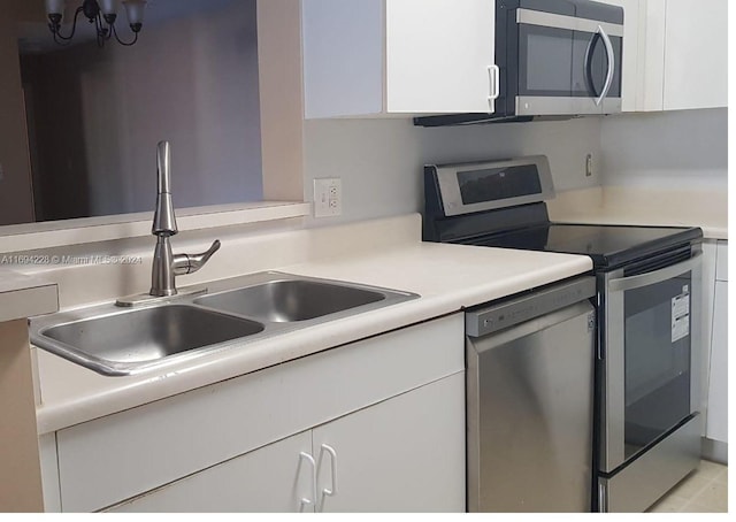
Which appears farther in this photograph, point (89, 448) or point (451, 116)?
point (451, 116)

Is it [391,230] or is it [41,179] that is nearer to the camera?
[391,230]

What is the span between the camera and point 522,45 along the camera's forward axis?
219 cm

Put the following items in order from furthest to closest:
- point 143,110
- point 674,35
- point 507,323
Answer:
point 143,110, point 674,35, point 507,323

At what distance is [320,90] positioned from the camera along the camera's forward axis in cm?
207

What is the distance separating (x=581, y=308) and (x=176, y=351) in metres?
1.08

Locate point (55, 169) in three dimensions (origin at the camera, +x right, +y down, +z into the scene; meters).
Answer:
(-2.10, -0.61, 5.25)

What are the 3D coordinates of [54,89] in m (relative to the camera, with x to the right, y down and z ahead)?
(-2.07, -1.14, 5.18)

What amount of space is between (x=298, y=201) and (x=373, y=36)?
1.67ft

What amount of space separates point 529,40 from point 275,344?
51.4 inches

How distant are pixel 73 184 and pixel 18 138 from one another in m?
0.76

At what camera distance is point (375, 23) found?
1886mm

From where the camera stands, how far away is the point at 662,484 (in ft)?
8.21

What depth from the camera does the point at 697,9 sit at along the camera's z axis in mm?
2799

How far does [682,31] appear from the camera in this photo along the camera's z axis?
2832 mm

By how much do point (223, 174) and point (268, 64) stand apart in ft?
4.61

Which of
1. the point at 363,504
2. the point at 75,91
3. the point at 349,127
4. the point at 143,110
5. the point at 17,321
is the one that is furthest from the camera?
the point at 75,91

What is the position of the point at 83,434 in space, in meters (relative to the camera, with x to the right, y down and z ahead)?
(-0.40, 0.24, 1.10)

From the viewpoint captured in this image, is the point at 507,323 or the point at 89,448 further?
the point at 507,323

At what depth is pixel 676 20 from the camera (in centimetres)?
284

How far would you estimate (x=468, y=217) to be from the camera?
255 cm

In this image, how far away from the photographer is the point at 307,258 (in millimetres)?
2164

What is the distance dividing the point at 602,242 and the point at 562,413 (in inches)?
25.1
